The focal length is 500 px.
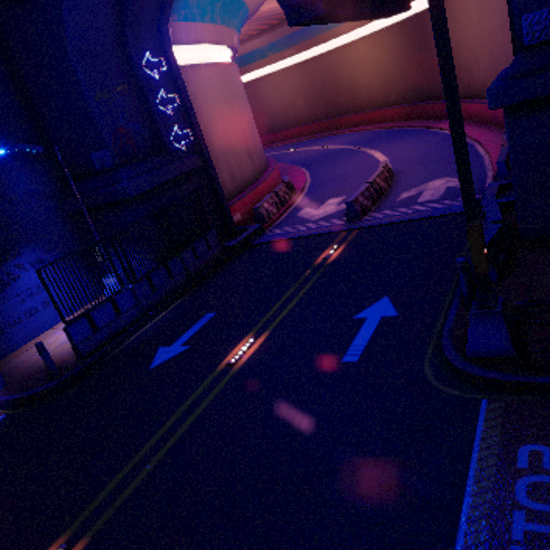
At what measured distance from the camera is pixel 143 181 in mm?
18209

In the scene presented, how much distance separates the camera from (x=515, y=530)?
5643mm

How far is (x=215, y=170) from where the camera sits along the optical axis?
22.5 m

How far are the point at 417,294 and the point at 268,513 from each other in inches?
271

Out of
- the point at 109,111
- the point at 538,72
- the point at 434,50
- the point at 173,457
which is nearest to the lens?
the point at 173,457

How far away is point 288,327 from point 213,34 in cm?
1847

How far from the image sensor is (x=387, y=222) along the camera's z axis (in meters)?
18.1

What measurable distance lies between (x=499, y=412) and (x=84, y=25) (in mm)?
17269

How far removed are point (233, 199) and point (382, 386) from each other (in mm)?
17186

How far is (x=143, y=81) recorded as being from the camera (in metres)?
19.4

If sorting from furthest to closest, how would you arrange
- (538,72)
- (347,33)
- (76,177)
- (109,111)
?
(347,33) > (76,177) > (109,111) > (538,72)

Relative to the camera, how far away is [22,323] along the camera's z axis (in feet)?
58.2

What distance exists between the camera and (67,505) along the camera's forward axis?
889cm

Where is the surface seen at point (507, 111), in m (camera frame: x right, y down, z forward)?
(5.43, -3.79, 11.44)

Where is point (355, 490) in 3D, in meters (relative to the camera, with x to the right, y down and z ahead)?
(1.17, 3.13, 7.03)

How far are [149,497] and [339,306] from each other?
21.8 feet

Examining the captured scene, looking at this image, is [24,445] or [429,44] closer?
[24,445]

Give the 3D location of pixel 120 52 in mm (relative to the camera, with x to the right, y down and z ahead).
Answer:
(-5593, -8114, 18905)

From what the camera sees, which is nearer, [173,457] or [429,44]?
[173,457]

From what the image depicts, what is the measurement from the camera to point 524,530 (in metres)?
5.60

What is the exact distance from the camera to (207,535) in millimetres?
7168

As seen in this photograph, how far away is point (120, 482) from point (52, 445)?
2923 millimetres

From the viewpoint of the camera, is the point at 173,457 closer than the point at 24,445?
Yes
